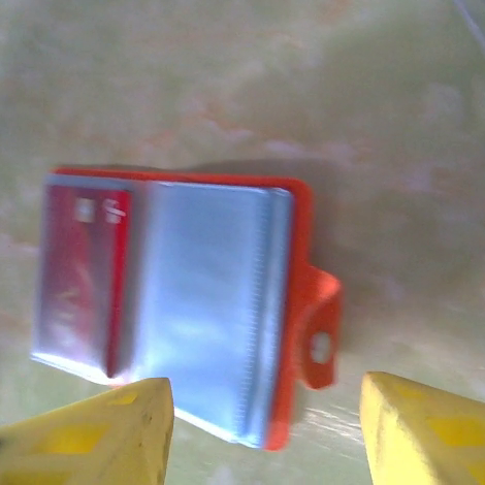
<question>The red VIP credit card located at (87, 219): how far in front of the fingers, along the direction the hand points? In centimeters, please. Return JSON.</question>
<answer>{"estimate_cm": 10.5}</answer>
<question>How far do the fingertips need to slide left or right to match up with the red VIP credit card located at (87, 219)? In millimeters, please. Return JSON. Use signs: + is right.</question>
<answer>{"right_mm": -82}</answer>
